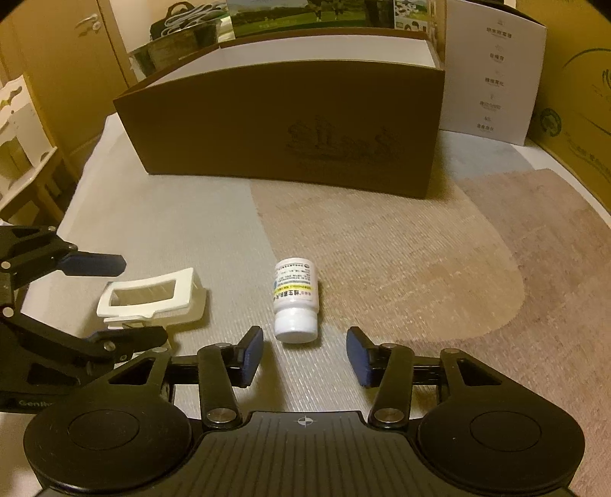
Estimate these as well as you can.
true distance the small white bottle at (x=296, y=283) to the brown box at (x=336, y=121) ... 13.0 cm
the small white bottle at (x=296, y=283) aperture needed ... 2.6 cm
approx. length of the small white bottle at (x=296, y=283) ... 5.3 cm
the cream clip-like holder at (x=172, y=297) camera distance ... 17.1 cm
